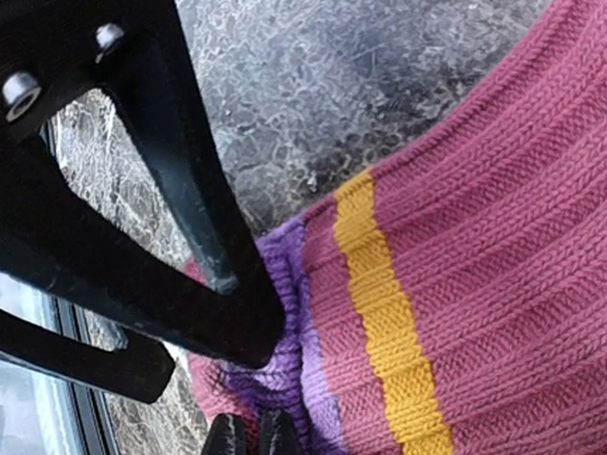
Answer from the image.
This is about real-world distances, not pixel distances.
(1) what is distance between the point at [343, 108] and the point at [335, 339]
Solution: About 4.8 centimeters apart.
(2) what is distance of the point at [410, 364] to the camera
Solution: About 7.5 centimeters.
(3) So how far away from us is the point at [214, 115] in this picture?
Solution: Looks like 14.3 centimeters.
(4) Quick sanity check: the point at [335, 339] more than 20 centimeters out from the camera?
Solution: No
